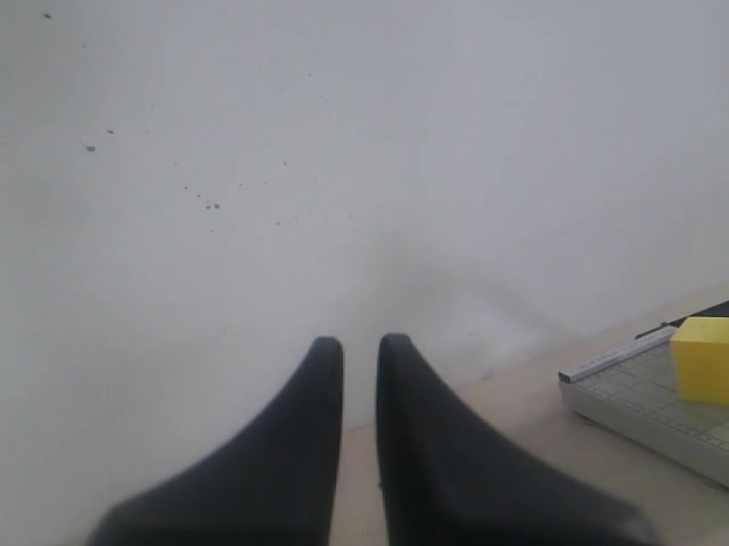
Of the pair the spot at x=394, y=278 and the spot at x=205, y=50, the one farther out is the spot at x=394, y=278.
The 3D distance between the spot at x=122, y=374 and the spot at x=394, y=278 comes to 322 millimetres.
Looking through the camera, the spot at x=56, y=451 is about 577 millimetres away.
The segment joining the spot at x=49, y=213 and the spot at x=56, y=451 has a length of 242 millimetres.
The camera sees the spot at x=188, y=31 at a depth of 583 millimetres.
